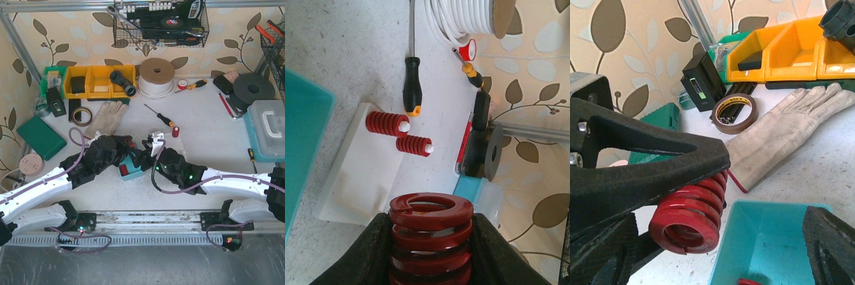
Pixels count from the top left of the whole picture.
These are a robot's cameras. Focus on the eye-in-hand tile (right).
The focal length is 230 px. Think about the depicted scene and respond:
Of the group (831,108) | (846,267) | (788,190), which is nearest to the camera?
(846,267)

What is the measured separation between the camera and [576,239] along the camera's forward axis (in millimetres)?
77

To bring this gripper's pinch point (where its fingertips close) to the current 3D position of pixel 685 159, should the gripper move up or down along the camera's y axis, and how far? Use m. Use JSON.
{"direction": "up", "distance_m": 0.025}

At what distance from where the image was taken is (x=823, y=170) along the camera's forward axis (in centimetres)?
33.1

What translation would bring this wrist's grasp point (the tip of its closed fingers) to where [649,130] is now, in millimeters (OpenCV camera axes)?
(-32, -38, 14)

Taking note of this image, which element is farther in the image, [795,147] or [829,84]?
[829,84]

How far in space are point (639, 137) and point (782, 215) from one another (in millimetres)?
207

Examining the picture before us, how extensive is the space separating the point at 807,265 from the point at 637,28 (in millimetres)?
652

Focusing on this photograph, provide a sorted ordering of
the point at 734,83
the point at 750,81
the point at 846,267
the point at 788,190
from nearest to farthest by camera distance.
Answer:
1. the point at 846,267
2. the point at 788,190
3. the point at 750,81
4. the point at 734,83

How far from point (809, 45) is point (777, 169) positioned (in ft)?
1.23

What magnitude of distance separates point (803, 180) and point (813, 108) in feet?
0.41

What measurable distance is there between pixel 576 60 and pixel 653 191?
57.8 cm

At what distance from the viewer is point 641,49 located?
2.089 feet

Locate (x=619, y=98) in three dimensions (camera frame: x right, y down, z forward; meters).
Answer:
(-0.250, -0.119, 0.620)

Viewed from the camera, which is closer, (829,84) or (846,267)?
(846,267)

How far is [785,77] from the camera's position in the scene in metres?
0.49

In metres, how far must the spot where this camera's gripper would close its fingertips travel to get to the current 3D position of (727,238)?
0.17

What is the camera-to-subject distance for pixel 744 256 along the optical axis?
0.907 ft

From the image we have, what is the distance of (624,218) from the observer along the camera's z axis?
0.282ft

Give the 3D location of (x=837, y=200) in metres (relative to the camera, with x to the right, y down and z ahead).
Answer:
(0.160, 0.074, 0.292)

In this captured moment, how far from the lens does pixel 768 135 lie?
1.328ft

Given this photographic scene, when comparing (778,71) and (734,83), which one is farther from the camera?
(734,83)

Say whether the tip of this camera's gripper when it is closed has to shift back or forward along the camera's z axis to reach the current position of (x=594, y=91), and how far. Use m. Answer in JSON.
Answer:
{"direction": "forward", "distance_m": 0.051}

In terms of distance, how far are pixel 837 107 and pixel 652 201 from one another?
1.164 ft

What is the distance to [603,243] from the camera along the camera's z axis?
70 millimetres

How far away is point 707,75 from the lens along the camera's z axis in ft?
1.80

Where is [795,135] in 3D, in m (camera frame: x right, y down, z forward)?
(0.130, -0.011, 0.362)
